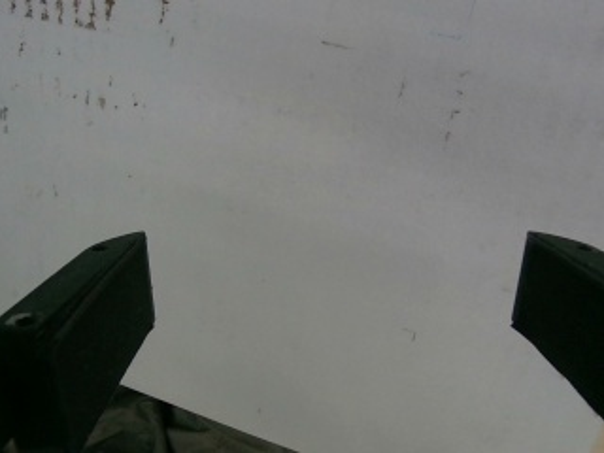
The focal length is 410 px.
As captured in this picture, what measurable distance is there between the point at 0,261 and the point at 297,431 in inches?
9.26

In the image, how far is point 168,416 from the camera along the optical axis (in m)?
0.282

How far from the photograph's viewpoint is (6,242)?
27.8 centimetres

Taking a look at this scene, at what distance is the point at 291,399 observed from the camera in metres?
0.251

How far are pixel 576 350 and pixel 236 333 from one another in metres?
0.198

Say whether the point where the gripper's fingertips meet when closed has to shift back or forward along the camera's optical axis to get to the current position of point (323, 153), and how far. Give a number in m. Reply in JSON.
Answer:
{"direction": "forward", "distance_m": 0.104}

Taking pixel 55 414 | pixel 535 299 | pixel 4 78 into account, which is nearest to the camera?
pixel 55 414

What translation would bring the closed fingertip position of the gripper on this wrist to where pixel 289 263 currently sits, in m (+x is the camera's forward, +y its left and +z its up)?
(0.121, 0.014, -0.014)

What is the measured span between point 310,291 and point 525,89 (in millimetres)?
147

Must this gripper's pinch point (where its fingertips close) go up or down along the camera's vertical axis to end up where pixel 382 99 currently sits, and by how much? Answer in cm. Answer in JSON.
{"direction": "up", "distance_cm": 7.0}

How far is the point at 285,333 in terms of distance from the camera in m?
0.243

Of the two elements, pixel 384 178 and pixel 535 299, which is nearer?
pixel 535 299

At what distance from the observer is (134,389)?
279mm

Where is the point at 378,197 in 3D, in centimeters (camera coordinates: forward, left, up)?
(21.5, -4.0, 1.5)

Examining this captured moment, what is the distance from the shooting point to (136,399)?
282 mm

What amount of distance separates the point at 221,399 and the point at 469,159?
0.206 meters

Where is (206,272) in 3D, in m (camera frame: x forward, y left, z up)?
(0.247, 0.058, -0.028)

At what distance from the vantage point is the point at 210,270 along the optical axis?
0.807ft

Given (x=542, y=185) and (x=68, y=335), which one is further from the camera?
(x=542, y=185)

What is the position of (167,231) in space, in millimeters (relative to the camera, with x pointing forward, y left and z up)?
(247, 82, -3)

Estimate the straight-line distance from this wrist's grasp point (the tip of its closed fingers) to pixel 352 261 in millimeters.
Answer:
115

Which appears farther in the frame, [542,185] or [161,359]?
[161,359]

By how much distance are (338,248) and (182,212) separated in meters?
0.095

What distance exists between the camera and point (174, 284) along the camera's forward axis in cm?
25.4

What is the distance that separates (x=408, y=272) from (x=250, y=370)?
0.379 ft

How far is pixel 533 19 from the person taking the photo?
0.184 m

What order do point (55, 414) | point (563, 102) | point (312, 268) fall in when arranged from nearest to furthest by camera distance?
point (55, 414), point (563, 102), point (312, 268)
